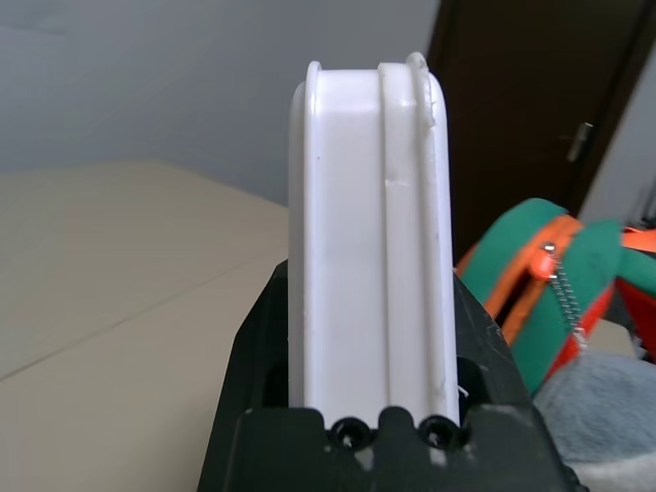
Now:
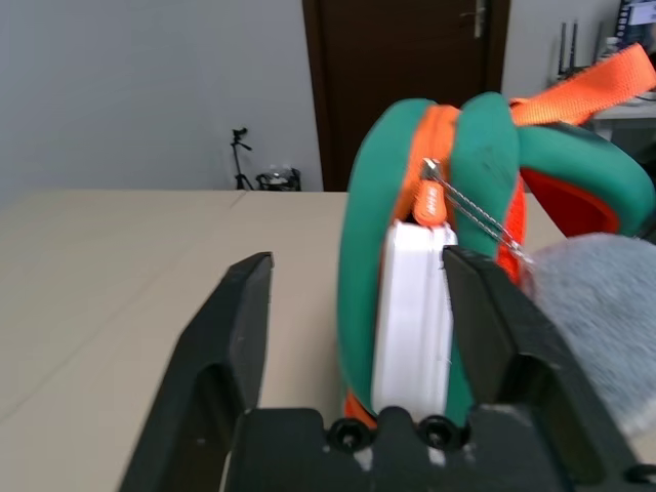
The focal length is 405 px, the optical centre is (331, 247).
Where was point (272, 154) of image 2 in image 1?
hidden
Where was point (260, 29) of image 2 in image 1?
hidden
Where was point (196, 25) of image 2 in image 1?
hidden
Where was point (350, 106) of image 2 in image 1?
hidden
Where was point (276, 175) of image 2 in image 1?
hidden
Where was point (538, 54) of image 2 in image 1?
[625, 196]
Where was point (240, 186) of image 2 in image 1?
hidden
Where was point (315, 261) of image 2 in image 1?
hidden
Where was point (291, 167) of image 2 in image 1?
hidden
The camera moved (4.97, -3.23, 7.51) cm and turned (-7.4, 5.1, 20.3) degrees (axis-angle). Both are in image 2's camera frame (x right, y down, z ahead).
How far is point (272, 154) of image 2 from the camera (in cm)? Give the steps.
Match in image 1: hidden, so can't triangulate
Estimated depth ≈ 251.1 cm
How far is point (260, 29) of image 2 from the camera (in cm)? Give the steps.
Match in image 1: hidden, so can't triangulate
Estimated depth ≈ 215.3 cm
